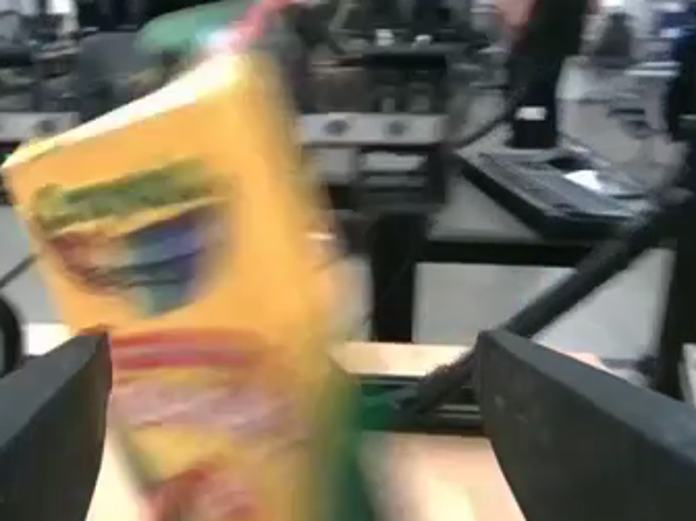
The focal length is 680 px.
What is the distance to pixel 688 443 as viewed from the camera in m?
0.07

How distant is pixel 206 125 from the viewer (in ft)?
0.37

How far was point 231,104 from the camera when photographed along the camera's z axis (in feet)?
0.36

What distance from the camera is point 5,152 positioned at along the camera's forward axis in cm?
21.9

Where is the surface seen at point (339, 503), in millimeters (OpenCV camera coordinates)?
(-2, 53, 150)

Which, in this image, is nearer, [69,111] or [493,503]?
[69,111]

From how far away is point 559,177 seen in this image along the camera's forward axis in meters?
1.17

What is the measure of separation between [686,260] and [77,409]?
59.7 cm

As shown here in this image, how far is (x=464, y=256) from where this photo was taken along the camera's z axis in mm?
1028

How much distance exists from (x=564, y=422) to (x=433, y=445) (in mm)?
573

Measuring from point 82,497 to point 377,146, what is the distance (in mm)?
168

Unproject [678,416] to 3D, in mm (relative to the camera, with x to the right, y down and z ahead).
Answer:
(36, 17, 83)

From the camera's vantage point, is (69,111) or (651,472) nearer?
(651,472)

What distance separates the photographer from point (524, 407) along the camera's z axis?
0.324 ft

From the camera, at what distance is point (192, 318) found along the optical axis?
0.428 feet

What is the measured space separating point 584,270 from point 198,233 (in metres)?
0.53

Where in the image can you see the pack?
[188,353]

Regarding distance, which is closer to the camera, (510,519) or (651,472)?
(651,472)
